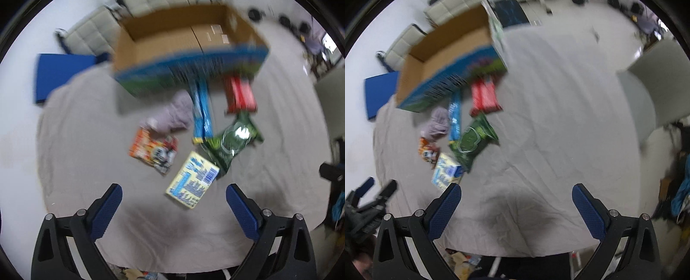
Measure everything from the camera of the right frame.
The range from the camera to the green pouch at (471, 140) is 27.1 cm.
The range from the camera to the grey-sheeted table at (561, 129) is 25.9 cm.
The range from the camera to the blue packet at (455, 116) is 30.7 cm.
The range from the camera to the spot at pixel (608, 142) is 23.7 cm.
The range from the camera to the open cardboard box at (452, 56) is 32.1 cm.
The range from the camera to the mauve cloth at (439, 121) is 29.5 cm.
